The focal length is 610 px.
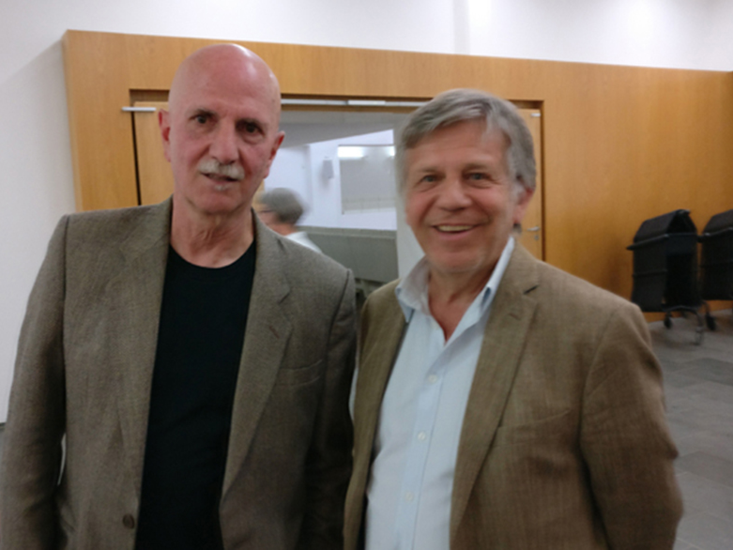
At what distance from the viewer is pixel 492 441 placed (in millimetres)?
1112

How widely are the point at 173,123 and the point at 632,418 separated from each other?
112cm

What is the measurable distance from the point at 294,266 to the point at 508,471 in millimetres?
674

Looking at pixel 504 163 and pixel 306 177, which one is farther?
pixel 306 177

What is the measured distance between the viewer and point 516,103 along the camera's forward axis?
653 cm

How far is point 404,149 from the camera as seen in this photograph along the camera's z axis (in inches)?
53.0

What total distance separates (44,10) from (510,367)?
192 inches

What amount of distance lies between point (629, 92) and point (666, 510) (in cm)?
689

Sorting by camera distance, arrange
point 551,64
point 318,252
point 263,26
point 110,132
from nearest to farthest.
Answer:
point 318,252
point 110,132
point 263,26
point 551,64

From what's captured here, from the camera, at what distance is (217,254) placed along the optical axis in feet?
4.60

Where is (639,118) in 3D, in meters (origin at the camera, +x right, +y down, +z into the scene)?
(3.21, -1.84, 7.13)

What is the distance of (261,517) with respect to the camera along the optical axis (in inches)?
51.8

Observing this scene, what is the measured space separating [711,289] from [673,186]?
4.52ft

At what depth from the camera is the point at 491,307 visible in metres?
1.24

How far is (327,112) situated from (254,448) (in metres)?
4.77

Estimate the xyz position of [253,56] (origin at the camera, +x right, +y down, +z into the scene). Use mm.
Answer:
(-256, -497, 1381)

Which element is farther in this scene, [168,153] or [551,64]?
[551,64]

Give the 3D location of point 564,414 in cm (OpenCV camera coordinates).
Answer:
(36, 25, 109)

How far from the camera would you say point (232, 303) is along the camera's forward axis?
4.51ft

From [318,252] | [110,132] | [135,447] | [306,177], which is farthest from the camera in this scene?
[306,177]

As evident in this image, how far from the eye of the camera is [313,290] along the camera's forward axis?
1452 mm

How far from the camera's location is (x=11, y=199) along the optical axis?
15.0 ft

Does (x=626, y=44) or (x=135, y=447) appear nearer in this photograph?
(x=135, y=447)
